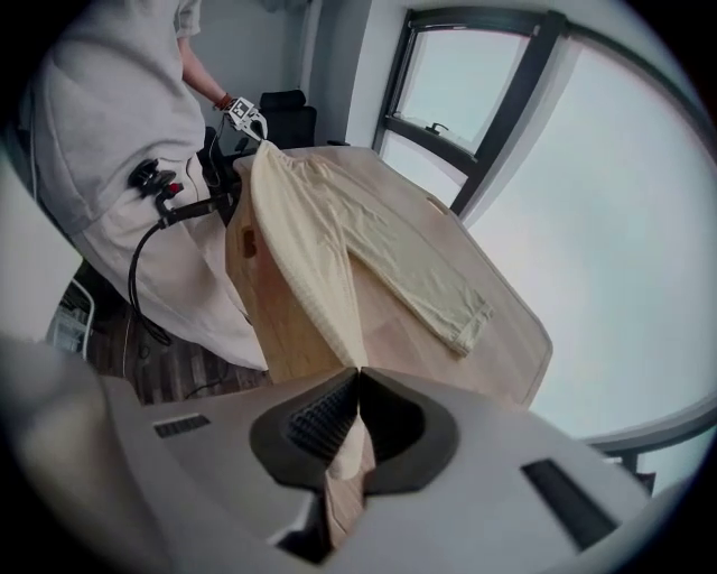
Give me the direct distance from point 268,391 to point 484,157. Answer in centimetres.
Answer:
101.8 centimeters
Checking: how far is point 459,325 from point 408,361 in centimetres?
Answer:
15.5 centimeters
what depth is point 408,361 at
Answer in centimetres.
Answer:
27.9 centimeters
